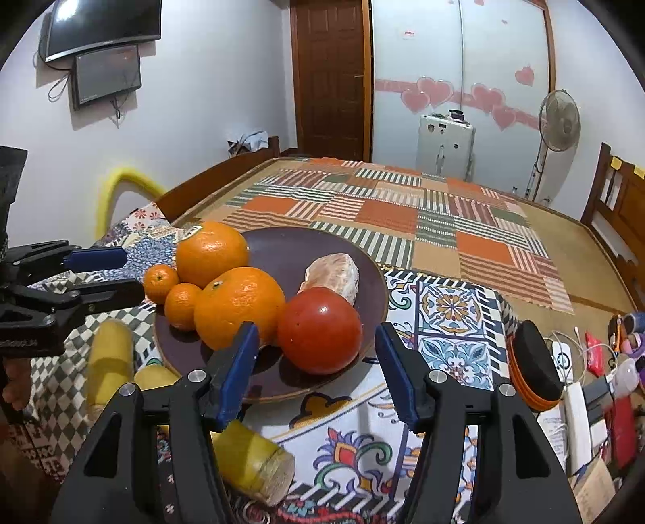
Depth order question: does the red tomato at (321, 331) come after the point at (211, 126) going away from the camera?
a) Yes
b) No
b) No
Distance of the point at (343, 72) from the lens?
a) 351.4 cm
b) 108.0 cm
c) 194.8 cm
c) 194.8 cm
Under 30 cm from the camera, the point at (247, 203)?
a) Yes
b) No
b) No
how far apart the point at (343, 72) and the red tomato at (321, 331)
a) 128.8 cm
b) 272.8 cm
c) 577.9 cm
b) 272.8 cm
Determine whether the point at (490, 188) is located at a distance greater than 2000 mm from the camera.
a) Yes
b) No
b) No
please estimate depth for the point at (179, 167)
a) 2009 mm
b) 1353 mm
b) 1353 mm
